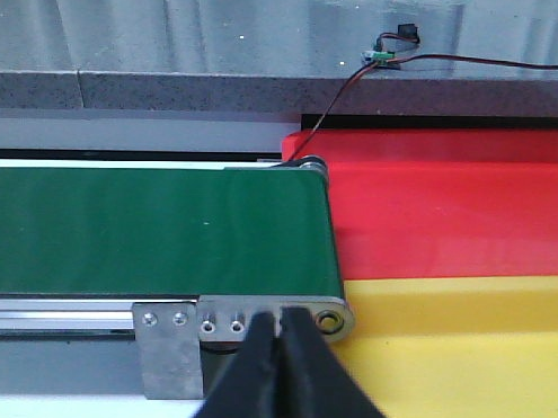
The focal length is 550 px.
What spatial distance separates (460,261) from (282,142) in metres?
0.222

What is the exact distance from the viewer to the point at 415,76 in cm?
54.6

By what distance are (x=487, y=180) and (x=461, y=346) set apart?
0.255m

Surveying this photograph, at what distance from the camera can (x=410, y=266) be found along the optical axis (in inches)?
17.05

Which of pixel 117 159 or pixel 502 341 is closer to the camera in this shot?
pixel 502 341

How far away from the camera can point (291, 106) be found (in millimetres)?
556

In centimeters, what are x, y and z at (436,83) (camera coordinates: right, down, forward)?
(15.4, -12.2, 54.2)

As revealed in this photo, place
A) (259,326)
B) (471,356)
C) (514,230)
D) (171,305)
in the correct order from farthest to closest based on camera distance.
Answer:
(514,230) > (471,356) > (171,305) > (259,326)

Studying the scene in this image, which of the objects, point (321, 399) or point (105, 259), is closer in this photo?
point (321, 399)

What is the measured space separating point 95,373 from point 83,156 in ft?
1.067

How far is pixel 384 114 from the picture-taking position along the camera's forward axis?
559 millimetres

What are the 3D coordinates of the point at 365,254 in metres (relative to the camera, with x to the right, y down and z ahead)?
(0.070, 0.036, 0.445)

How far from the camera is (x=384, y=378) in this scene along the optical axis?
330 millimetres

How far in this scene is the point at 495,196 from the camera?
1.746 feet

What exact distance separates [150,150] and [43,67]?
0.132 metres

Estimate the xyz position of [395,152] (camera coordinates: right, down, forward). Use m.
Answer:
(0.122, -0.059, 0.586)

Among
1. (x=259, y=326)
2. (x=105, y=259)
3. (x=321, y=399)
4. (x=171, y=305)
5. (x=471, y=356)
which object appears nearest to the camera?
(x=321, y=399)

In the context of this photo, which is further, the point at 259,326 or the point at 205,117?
the point at 205,117

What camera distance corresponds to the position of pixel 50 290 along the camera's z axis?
29.2 centimetres

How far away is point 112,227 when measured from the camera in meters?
0.346

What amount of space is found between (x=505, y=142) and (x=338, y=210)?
0.690 ft

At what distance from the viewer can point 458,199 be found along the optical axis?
0.525 m

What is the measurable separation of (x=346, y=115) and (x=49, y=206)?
322 millimetres
